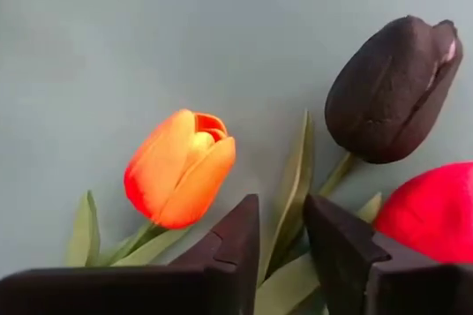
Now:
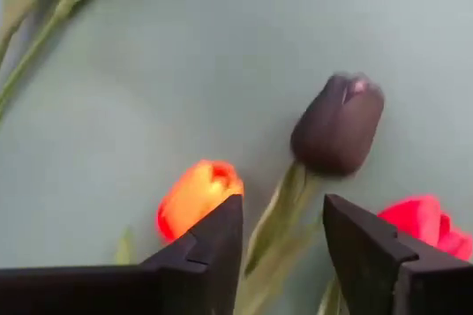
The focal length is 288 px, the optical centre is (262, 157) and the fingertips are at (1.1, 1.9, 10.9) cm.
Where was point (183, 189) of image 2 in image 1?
[159, 143]
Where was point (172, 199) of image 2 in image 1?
[144, 154]
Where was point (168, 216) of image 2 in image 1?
[138, 175]
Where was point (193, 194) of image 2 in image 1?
[172, 148]
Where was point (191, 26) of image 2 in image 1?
out of view
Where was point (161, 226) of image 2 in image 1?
[129, 187]
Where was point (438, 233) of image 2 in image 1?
out of view
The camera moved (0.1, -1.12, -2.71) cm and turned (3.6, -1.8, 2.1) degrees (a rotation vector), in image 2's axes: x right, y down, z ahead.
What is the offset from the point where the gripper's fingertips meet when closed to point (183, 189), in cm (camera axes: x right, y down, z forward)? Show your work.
Match in image 1: (159, 143)
Lens distortion: small
With the camera's turn undone = (159, 143) rotated by (-3.6, 1.8, -2.1) degrees = (169, 165)
Shift in y = 165 - 189 = -24 px
Pixels from centre = 165 - 157 = 8 px
Depth = (focal length · move down - pixels from centre · move ahead) / shift = (288 · (-1.12) - 8 · (-2.71)) / (-24) = (-322.56 - (-21.68)) / (-24) = -300.88 / (-24) = 12.5 cm
Right of the camera = (x - centre x) · depth / focal length = (183 - 262) · 12.5 / 288 = -3.4 cm
Down from the camera = (y - centre y) · depth / focal length = (189 - 157) · 12.5 / 288 = 1.4 cm
From the fingertips = (right, down, depth) - fingertips = (-3.4, 1.4, 12.5) - (1.1, 1.9, 10.9) = (-4.5, -0.5, 1.6) cm
Between the fingers? no
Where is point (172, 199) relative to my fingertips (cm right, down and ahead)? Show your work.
Match in image 1: (144, 154)
Lens distortion: small
With the camera's turn undone = (144, 154) rotated by (-3.6, 1.8, -2.1) degrees = (155, 176)
Shift in y = 176 - 199 = -23 px
Pixels from centre = 176 - 157 = 19 px
Depth = (focal length · move down - pixels from centre · move ahead) / shift = (288 · (-1.12) - 19 · (-2.71)) / (-23) = (-322.56 - (-51.49)) / (-23) = -271.07 / (-23) = 11.8 cm
Right of the camera = (x - centre x) · depth / focal length = (172 - 262) · 11.8 / 288 = -3.7 cm
Down from the camera = (y - centre y) · depth / focal length = (199 - 157) · 11.8 / 288 = 1.7 cm
From the fingertips = (right, down, depth) - fingertips = (-3.7, 1.7, 11.8) - (1.1, 1.9, 10.9) = (-4.8, -0.2, 0.9) cm
Between the fingers? maybe
